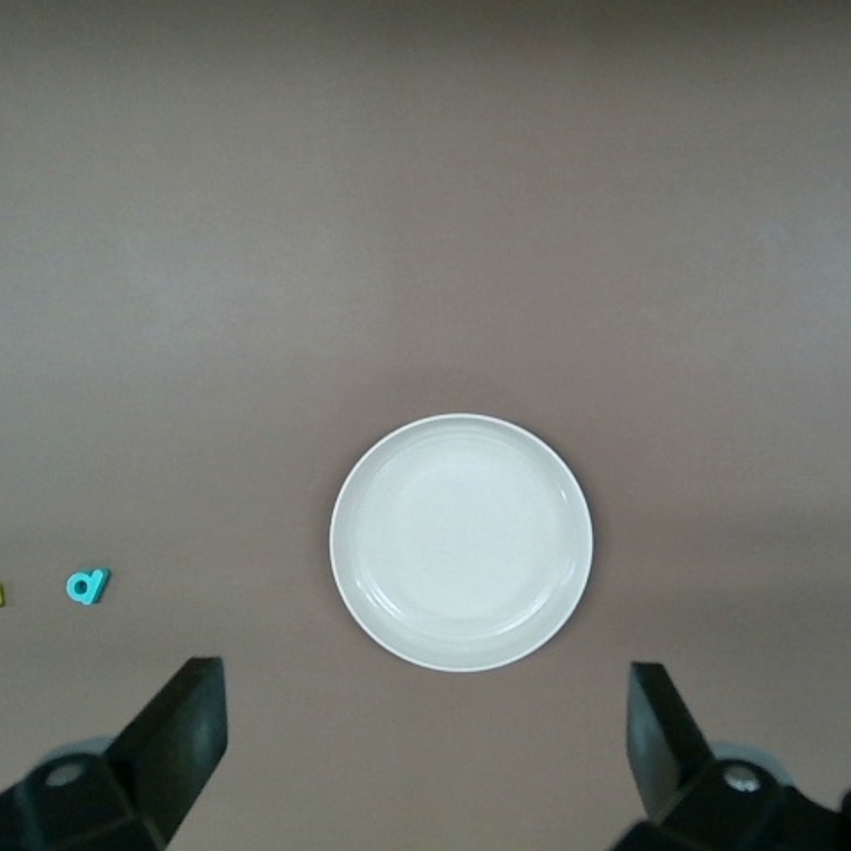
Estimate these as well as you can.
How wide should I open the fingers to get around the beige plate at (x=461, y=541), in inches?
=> 8 in
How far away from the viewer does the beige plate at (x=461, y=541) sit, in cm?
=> 53 cm
